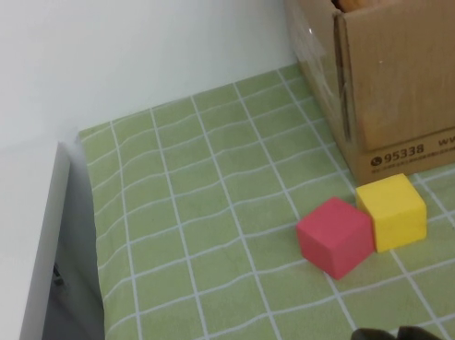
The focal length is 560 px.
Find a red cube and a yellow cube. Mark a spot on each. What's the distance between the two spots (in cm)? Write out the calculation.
Red cube: at (335, 235), depth ≈ 41.1 cm
Yellow cube: at (397, 209), depth ≈ 41.1 cm
Offset in the image plane ≈ 4.9 cm
Depth offset = 41.1 − 41.1 = 0.0 cm
Total distance = √(offset in the image plane² + depth offset²) = √(4.9² + 0.0²) = 4.9 cm
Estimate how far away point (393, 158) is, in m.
0.466
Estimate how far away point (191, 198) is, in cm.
55.4
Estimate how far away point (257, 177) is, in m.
0.546
